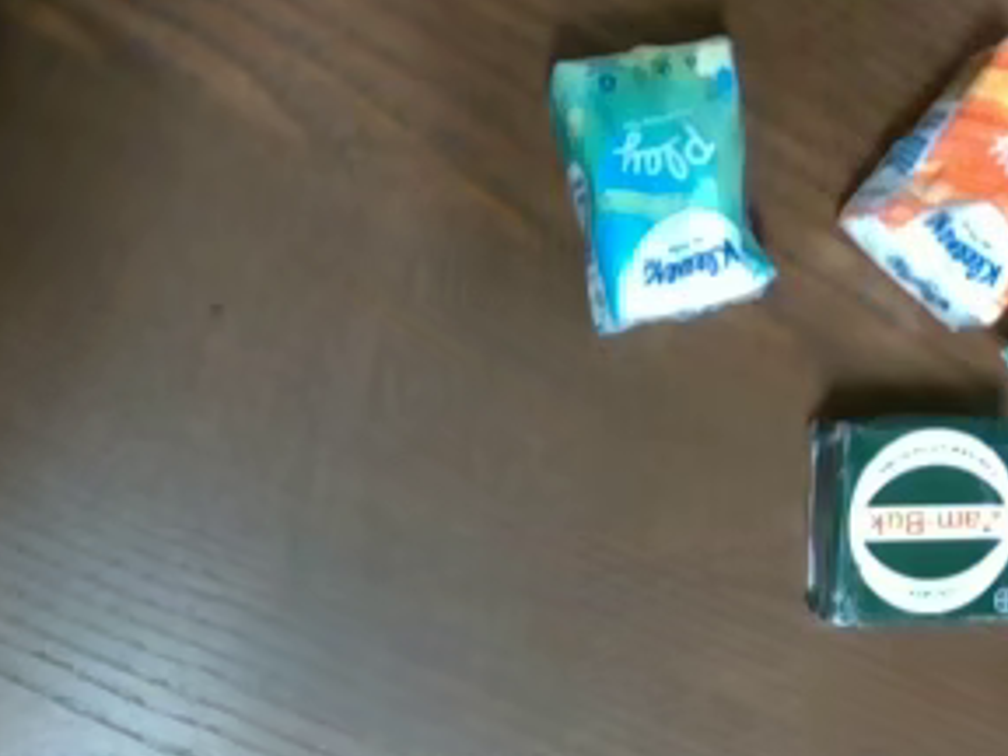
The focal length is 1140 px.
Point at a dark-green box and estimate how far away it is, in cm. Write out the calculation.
Location: (915, 474)
Opposite edges: (918, 418), (918, 621)
Size in pixels = 621 - 418 = 203 px
Real size ≈ 6.1 cm
Distance from the camera = focal length × real size / size in pixels = 1140 × 6.1 / 203 = 34.3 cm
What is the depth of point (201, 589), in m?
0.33
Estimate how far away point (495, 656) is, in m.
0.35
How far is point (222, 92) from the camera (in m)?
0.32
